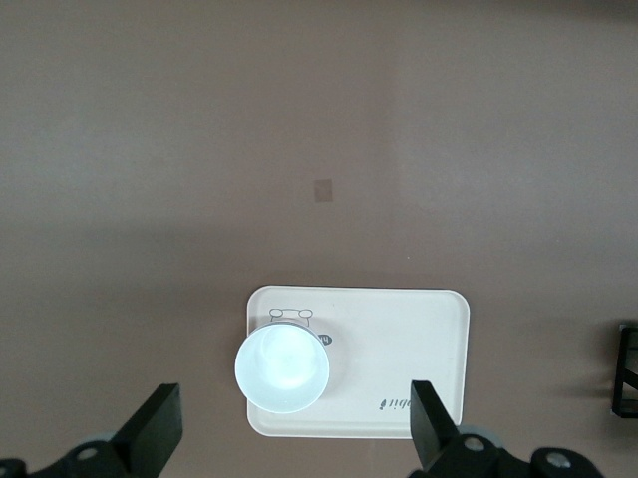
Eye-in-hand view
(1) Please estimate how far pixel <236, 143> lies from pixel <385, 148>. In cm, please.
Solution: 19.6 cm
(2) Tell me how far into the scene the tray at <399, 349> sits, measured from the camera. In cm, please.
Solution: 54.2 cm
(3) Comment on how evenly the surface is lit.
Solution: The lighting is somewhat uneven, with soft lighter and darker patches across the brownish surface.
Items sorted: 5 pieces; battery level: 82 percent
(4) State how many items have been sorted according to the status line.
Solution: The status line says 5 pieces have been sorted.
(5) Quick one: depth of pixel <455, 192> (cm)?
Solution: 51.9 cm
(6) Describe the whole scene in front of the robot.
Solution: A white rectangular tray with rounded corners lies on a plain brownish surface, with a round white cup or bowl at its left side. Two dark gripper fingers reach in from the bottom of the view. Part of a black object is visible at the right edge.
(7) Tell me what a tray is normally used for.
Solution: A tray is normally used for carrying or holding items such as food, drinks and dishes.
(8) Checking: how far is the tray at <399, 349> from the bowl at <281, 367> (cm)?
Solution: 16.6 cm
